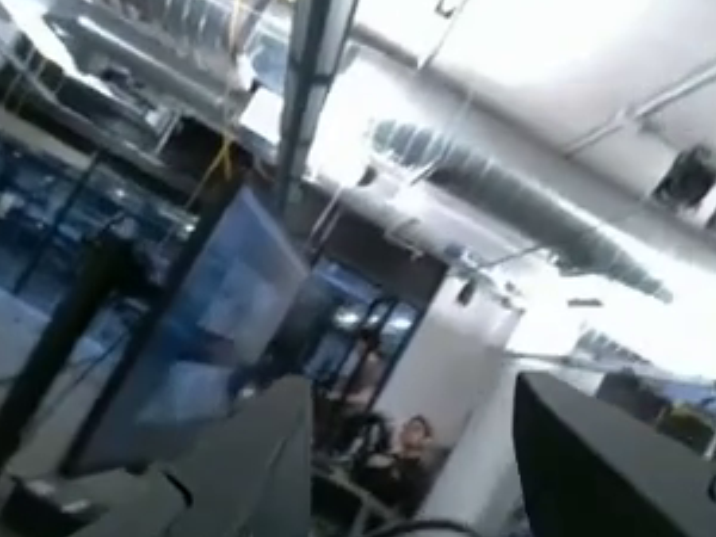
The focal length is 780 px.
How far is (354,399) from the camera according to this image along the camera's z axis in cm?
519.9

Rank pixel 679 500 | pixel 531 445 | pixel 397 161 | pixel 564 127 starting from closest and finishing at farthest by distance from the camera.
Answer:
pixel 679 500 < pixel 531 445 < pixel 564 127 < pixel 397 161

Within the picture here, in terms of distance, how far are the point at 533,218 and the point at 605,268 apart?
1.751 ft

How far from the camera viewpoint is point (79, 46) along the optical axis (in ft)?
17.43

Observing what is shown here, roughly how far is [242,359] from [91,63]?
479.8 cm

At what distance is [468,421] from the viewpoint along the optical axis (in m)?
5.39

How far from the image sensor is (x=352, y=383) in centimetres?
521.9

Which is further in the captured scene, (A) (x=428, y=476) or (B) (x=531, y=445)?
(A) (x=428, y=476)

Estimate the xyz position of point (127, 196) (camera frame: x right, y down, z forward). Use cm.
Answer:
(-169.3, -52.5, 562.5)

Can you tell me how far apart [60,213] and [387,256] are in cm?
238.0

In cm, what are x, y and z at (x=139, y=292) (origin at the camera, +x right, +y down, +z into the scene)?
(-30.0, 3.3, 105.3)

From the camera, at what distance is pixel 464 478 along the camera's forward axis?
533.5 centimetres

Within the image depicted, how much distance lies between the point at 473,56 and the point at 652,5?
3.616ft

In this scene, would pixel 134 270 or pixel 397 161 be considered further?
pixel 397 161

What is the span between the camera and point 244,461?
77 mm

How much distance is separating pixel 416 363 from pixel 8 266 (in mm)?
2976

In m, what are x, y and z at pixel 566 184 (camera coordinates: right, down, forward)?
(1.133, -0.454, 4.236)

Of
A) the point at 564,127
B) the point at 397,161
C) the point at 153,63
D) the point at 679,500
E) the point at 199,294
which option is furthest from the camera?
the point at 153,63

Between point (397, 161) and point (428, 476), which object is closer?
point (397, 161)

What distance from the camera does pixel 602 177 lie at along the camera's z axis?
14.007 feet

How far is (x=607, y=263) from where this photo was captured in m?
4.52

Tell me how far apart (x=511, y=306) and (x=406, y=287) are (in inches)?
30.93

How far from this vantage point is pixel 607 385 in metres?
5.46
